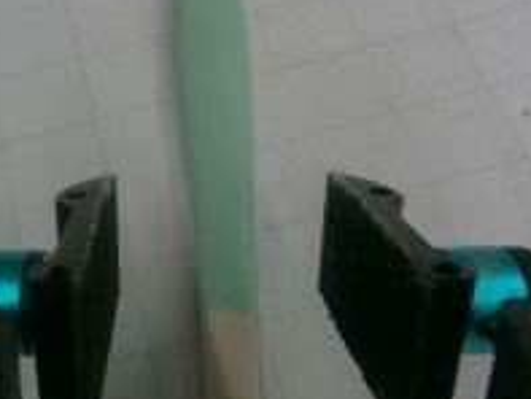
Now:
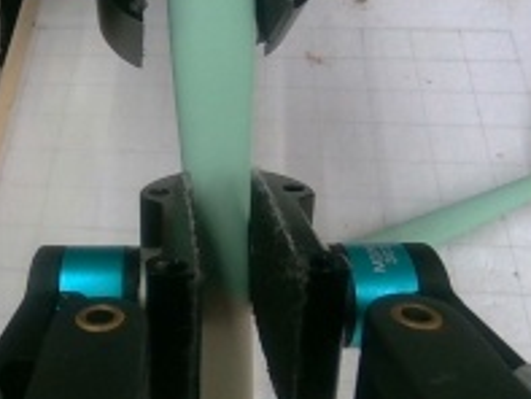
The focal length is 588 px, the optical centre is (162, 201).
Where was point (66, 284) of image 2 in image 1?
on the gripper
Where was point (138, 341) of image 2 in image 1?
on the gripper
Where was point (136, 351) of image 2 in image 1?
on the gripper
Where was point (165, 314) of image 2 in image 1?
on the gripper
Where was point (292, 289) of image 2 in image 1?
on the gripper
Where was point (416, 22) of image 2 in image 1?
out of view
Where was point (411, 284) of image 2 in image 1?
on the gripper
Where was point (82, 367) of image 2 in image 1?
on the gripper
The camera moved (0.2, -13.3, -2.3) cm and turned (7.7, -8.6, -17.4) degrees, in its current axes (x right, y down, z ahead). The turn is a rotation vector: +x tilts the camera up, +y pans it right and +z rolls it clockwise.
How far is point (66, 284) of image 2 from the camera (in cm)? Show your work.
In image 1: it moves with the camera, so can't triangulate
Depth ≈ 8.2 cm
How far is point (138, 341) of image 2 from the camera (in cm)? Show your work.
In image 1: it moves with the camera, so can't triangulate
Depth ≈ 6.5 cm
